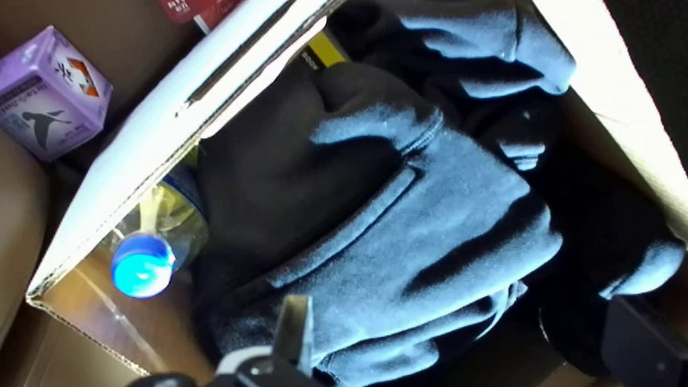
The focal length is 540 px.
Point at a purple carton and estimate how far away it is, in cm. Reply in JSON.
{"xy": [45, 95], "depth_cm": 39.3}
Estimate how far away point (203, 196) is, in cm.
36.9
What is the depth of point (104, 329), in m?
0.29
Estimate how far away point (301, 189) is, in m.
0.33
